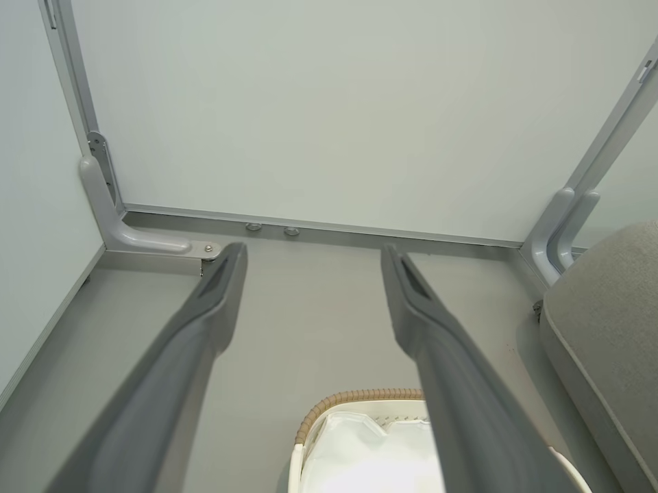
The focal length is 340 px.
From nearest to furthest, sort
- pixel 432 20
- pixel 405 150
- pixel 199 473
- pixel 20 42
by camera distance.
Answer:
pixel 20 42, pixel 199 473, pixel 432 20, pixel 405 150

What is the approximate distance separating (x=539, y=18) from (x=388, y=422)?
0.65m

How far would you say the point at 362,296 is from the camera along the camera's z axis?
72.2 centimetres

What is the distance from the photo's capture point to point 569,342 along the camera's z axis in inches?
21.96

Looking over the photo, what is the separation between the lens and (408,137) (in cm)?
64.3

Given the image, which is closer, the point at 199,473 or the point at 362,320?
the point at 199,473

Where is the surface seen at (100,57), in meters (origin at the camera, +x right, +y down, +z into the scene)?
(-0.375, -0.313, 0.503)

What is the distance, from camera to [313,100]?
582 mm

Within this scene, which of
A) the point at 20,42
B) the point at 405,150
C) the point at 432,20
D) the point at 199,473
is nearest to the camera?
the point at 20,42

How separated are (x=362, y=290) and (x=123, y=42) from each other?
0.63 m

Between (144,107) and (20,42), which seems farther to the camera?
(144,107)

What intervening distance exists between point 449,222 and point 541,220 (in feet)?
0.70

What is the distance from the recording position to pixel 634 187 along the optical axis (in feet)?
2.50

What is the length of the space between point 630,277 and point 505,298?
322 mm

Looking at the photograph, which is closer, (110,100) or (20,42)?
(20,42)

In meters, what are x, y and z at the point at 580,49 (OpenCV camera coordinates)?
(0.425, -0.333, 0.562)

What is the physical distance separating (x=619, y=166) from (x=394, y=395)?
0.71 meters

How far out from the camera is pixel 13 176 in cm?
35.7

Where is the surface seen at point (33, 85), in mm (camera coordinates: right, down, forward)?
(-365, -199, 368)

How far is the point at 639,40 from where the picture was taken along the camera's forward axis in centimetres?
55.9

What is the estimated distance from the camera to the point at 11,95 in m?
0.34

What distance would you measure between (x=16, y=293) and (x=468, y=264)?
34.68 inches

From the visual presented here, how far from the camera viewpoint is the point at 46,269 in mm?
437
